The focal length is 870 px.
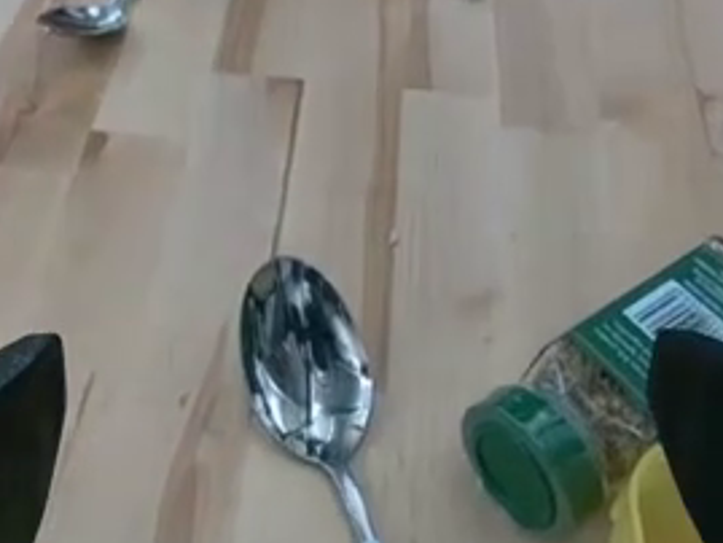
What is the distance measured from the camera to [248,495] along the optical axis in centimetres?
27.1

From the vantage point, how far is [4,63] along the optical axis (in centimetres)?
38.2

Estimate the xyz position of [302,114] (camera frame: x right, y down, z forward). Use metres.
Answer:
(-0.027, -0.069, 0.376)

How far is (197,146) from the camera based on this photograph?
0.360 metres

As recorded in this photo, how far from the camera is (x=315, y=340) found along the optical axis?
0.909ft

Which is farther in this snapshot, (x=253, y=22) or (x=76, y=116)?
(x=253, y=22)

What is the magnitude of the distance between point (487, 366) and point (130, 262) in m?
0.135

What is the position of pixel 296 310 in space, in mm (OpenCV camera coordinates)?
(-21, 12, 277)

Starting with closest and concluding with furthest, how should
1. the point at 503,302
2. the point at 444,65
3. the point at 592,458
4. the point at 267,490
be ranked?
the point at 592,458
the point at 267,490
the point at 503,302
the point at 444,65

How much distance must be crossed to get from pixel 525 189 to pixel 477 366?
0.088m

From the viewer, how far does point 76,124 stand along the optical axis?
361 mm

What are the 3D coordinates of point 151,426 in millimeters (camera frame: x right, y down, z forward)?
(-69, 50, 282)

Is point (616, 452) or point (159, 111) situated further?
point (159, 111)

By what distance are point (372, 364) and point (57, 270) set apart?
12.1 centimetres

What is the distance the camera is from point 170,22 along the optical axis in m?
0.408

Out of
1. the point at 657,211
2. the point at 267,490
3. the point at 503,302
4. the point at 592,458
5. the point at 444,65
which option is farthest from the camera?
the point at 444,65

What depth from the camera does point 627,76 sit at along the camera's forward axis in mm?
406

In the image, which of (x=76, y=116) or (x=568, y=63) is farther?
(x=568, y=63)

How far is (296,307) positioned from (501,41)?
203mm

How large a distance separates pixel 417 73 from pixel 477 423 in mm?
190

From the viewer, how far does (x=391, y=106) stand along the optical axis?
382mm

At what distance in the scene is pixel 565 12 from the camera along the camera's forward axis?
1.423ft

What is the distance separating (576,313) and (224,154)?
0.152 m
